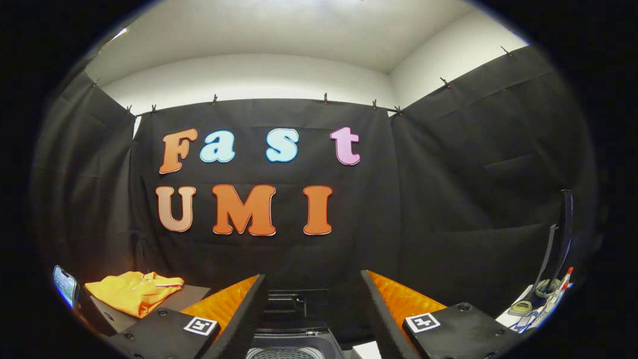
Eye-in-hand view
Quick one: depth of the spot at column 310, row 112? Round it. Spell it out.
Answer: One hundred twenty-six centimetres
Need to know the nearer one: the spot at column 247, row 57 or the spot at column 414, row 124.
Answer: The spot at column 414, row 124
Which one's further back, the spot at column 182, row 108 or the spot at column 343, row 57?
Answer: The spot at column 343, row 57
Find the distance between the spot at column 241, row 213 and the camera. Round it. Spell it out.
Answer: One hundred three centimetres
